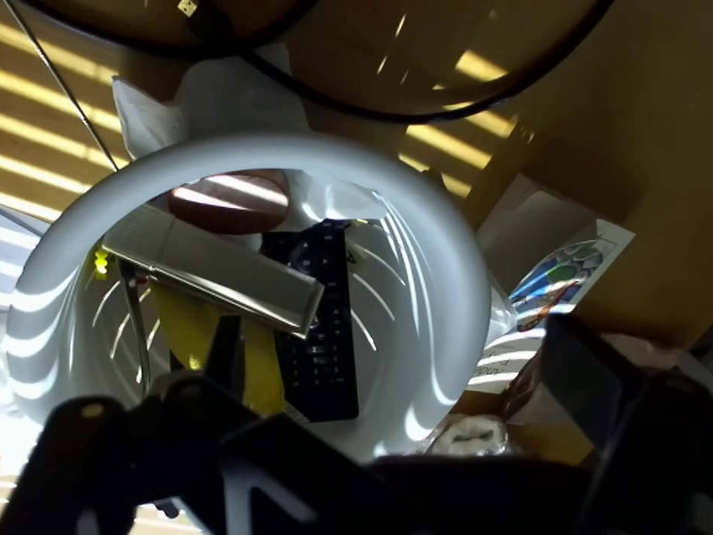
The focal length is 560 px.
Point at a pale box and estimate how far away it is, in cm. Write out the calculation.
Location: (220, 265)
Edge pixels: (200, 297), (226, 238)
Size in pixels = √((226 − 200)² + (297 − 238)²) = 64 px
True size ≈ 3.7 cm
Depth = focal length × true size ÷ size in pixels = 560 × 3.7 ÷ 64 = 32.4 cm
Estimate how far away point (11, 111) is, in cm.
36.8
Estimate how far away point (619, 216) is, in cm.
50.3
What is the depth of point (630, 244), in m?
0.523
